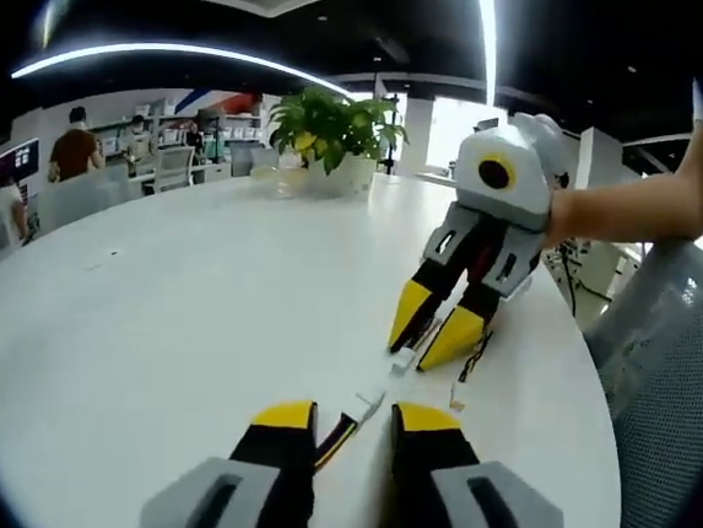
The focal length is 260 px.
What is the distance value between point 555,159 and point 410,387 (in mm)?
192

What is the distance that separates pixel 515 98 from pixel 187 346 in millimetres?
5572

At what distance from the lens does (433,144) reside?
183.14 inches

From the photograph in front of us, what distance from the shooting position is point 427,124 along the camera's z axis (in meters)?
4.604

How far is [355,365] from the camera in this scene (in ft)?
0.501

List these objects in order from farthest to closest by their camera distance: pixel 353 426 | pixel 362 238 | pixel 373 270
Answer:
pixel 362 238 > pixel 373 270 > pixel 353 426

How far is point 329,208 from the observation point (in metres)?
0.553

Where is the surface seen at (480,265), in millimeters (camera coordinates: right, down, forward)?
(103, 0, 190)

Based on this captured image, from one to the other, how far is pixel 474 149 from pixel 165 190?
112.67 inches

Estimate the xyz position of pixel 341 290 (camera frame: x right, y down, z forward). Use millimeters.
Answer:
(-9, 24, 236)

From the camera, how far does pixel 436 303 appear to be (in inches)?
6.97

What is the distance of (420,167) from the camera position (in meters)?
4.921

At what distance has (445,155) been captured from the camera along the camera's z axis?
4591mm

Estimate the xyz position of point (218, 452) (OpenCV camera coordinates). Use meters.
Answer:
(-0.063, 0.086, 0.085)

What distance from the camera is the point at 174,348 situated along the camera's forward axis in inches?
5.54

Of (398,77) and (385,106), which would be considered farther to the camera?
(398,77)

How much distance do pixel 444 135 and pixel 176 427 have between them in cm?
549.3

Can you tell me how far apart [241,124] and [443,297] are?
5.894m

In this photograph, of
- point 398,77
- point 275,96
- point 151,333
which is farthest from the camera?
point 275,96

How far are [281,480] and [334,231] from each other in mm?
365

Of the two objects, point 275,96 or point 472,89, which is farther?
point 275,96

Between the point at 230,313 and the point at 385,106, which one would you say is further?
the point at 385,106

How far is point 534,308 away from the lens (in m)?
0.238
